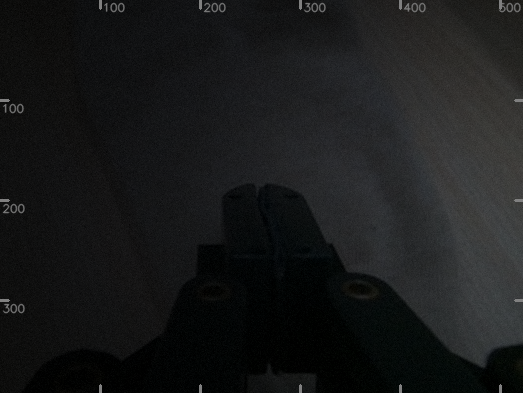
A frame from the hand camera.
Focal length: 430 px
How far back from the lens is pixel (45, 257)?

about 125 mm

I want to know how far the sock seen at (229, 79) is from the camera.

about 148 mm

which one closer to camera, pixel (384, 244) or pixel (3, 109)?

pixel (384, 244)

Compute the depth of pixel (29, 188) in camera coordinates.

about 134 mm

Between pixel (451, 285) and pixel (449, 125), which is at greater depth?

pixel (449, 125)

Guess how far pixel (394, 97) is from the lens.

about 144 mm

